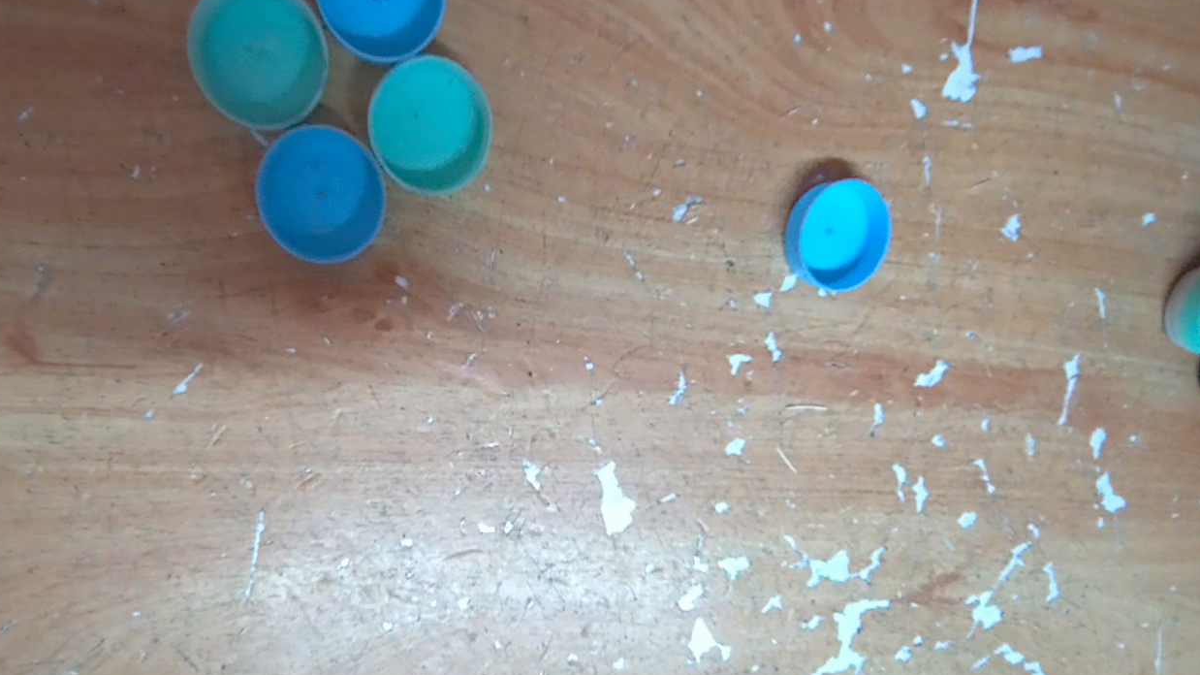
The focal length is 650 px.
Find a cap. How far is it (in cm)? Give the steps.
Location: (836, 235)
Opposite edges: (828, 182), (849, 291)
Apparent size = sqrt((849 - 828)^2 + (291 - 182)^2) = 111 px
Real size: about 2.7 cm
Distance = focal length * real size / apparent size = 650 * 2.7 / 111 = 15.8 cm
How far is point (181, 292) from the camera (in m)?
0.144
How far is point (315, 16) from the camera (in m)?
0.132
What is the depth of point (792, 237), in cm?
16.8
